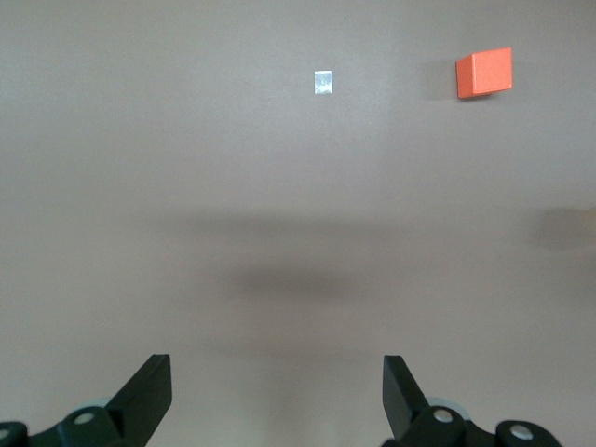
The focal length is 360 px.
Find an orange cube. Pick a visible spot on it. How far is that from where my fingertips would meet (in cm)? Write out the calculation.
Where the fingertips would meet: pixel (278, 364), depth ≈ 16.4 cm
Orange cube: pixel (485, 74), depth ≈ 45.2 cm
Forward = object depth − fingertip depth = 45.2 − 16.4 = 28.8 cm
Right of the fingertips ≈ 24.3 cm
Down from the fingertips ≈ -25.6 cm
Distance = √(forward² + right² + down²) = √(28.8² + 24.3² + (-25.6)²) = 45.6 cm
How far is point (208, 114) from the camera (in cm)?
50.1
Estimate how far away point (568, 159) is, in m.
0.522
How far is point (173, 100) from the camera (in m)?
0.497
